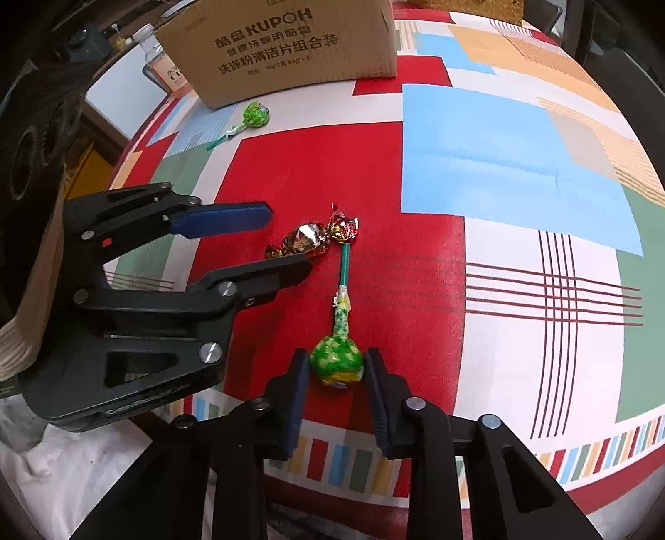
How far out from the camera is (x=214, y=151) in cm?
21.8

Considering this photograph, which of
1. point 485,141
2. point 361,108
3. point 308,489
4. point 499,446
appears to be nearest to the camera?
point 499,446

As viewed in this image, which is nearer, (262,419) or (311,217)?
(262,419)

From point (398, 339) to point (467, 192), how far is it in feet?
0.338

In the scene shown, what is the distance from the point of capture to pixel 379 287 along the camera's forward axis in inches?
5.44

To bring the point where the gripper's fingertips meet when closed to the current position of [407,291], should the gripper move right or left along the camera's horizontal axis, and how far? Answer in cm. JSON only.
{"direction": "right", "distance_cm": 3.7}

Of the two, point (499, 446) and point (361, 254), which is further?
point (361, 254)

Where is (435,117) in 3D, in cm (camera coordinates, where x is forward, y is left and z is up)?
(16.4, -8.1, 13.7)

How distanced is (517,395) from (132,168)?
0.526 m

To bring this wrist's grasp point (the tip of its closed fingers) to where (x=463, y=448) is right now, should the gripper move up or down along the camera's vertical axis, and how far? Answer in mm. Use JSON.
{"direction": "down", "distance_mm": 17}

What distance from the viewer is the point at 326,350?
112 mm

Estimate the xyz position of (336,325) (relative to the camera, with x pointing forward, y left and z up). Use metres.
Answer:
(0.126, 0.000, -0.020)

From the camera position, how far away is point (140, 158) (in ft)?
0.934

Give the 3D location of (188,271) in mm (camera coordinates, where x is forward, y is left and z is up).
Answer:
(179, 117, 12)

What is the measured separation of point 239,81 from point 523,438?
394 millimetres

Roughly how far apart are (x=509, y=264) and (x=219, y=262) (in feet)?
0.627

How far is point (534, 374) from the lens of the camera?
0.339ft

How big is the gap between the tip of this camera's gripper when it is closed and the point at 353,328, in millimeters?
17

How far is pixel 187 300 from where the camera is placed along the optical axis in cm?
8.0

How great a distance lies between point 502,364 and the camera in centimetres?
11.0

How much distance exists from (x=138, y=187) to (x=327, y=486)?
201 mm

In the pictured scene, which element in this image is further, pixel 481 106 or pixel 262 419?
pixel 481 106

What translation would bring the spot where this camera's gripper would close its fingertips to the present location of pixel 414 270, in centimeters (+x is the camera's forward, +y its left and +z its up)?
(0.7, -4.2, 4.5)

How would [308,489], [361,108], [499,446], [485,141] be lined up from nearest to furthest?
[499,446] → [308,489] → [485,141] → [361,108]

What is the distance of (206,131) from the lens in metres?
0.239

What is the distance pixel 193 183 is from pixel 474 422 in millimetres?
279

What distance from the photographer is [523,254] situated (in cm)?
12.2
